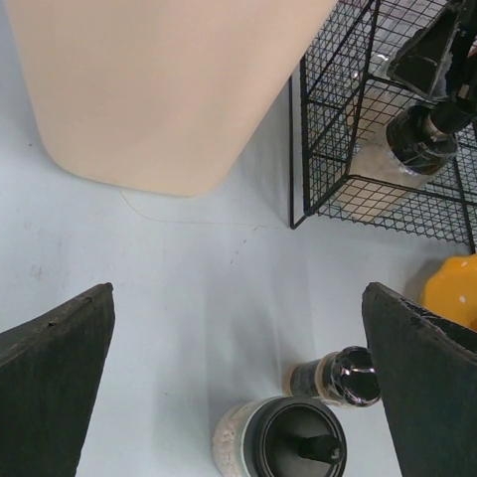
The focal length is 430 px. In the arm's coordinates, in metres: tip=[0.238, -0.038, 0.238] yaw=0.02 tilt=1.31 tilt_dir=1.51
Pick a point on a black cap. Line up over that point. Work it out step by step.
Black cap: pixel (295, 442)
Where the gripper would land: (158, 374)
Offset right in the image ≈ 0.075 m
Offset up in the image ≈ -0.051 m
Image right, in the arm's axes = (cos(yaw), sin(yaw)) = (cos(0.02), sin(0.02)) = (1.000, 0.020)
Image up, in the arm's axes = (-sin(yaw), cos(yaw)) = (-0.020, 1.000)
Move = offset right * image right + offset up * image up = 0.075 * (1.000, 0.020) + (-0.051) * (-0.020, 1.000) = (0.076, -0.049) m
Target = tip + move = (0.238, -0.038) + (0.076, -0.049) = (0.314, -0.087) m
Distance to move = sqrt(0.076^2 + (-0.049)^2) = 0.090 m
Lined up already (within 0.02 m)? 0.090 >= 0.02, so no
